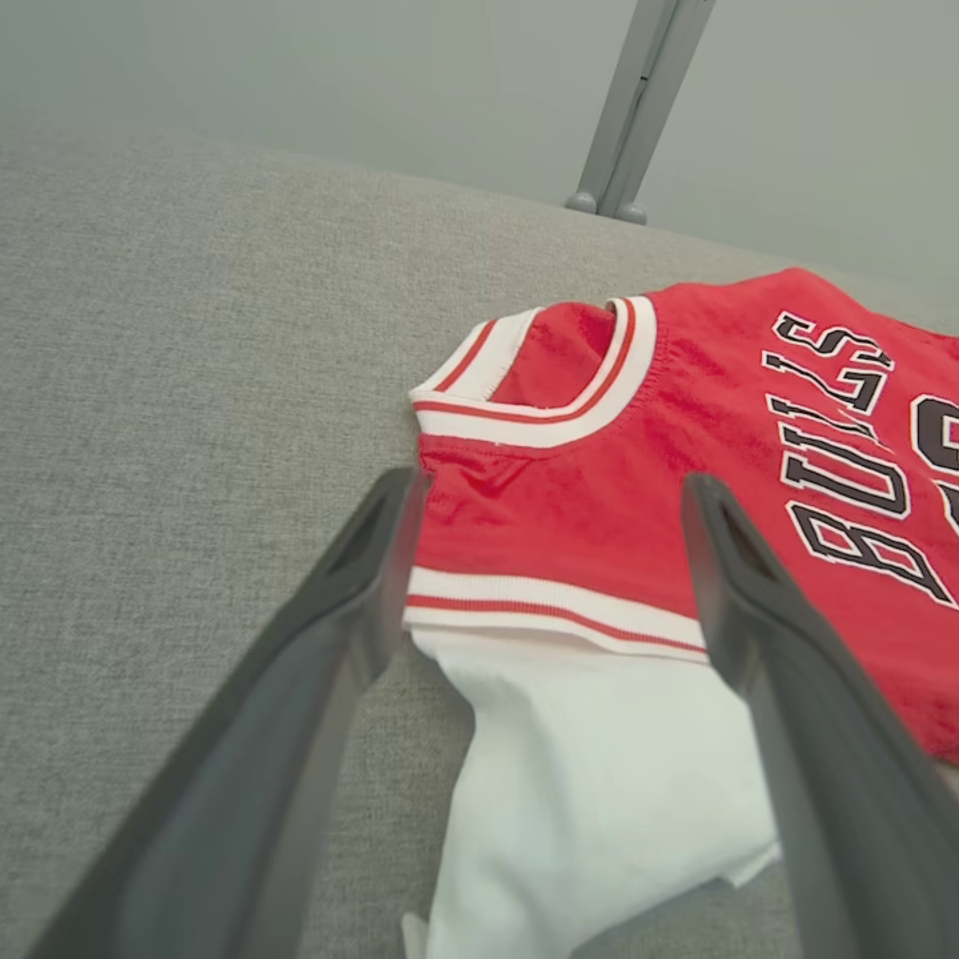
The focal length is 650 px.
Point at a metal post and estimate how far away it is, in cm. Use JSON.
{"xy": [639, 108], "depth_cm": 74.0}
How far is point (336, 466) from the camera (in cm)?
21.2
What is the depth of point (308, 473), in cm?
20.8
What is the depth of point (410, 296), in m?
0.289
